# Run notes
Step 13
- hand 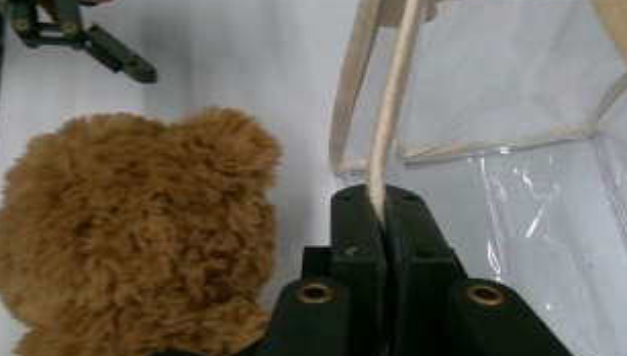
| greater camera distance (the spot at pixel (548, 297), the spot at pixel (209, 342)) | spot at pixel (548, 297) |
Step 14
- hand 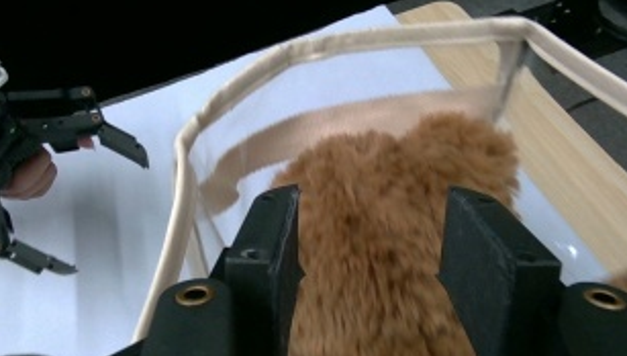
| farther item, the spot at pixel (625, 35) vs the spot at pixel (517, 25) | spot at pixel (625, 35) |
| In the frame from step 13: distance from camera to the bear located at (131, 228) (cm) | 18 |
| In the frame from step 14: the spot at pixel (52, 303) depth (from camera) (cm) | 37 |
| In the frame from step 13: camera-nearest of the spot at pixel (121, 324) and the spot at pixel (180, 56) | spot at pixel (121, 324) |
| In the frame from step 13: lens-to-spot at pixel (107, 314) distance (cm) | 17 |
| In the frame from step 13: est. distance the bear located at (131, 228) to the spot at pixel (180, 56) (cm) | 23 |
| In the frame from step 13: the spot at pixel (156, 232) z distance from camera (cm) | 18 |
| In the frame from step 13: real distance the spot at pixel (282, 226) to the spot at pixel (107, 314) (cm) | 15 |
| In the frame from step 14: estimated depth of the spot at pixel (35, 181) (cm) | 35 |
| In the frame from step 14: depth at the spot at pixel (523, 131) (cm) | 41 |
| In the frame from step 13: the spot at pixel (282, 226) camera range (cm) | 31 |
